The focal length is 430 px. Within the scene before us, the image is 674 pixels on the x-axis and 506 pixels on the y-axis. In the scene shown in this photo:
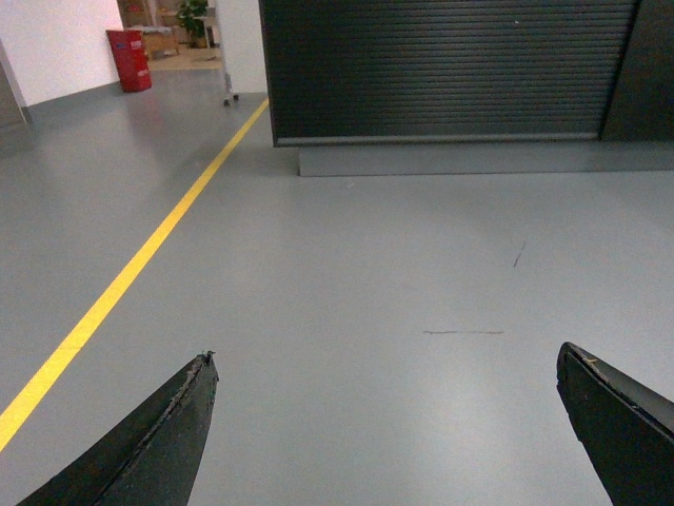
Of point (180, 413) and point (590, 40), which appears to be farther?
point (590, 40)

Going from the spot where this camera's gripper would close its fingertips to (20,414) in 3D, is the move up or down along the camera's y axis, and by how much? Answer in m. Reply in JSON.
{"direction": "down", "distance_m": 0.276}

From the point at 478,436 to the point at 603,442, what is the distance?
0.753 metres

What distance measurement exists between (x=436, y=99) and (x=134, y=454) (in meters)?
1.780

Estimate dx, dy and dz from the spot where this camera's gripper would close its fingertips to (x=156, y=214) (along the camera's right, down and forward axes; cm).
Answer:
(-71.8, -19.3, 145.9)

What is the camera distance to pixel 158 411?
7.7cm

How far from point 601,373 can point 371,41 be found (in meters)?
1.705

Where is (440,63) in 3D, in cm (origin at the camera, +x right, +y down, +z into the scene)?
(35.5, -75.2, 160.6)

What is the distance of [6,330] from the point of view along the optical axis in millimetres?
1001

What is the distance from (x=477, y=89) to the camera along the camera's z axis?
5.423 feet

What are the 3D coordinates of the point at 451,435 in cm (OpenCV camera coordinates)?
(18.7, 31.8, 76.0)

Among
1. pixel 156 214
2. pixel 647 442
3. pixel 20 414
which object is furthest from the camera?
pixel 156 214

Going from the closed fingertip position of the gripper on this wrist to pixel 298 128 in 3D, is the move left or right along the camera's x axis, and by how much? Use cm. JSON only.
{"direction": "left", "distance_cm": 21.0}

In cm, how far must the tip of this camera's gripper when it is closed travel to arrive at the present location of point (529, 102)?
185.2

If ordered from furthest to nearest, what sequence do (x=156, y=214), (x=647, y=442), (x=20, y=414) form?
(x=156, y=214)
(x=20, y=414)
(x=647, y=442)

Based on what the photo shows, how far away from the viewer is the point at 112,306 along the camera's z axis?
3.532 feet

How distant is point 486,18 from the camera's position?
1.530 metres

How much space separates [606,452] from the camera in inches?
3.28

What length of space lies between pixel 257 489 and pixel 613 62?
1.865m

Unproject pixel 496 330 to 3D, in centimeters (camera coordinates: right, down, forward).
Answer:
(34.9, 16.5, 98.9)

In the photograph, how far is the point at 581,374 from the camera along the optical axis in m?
0.089

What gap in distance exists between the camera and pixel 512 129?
172.9 cm

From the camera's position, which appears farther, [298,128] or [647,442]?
[298,128]

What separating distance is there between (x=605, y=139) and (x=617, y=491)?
201.7 centimetres

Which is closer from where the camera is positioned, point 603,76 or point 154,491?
point 154,491

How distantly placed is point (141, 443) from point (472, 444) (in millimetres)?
780

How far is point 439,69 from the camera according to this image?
1615mm
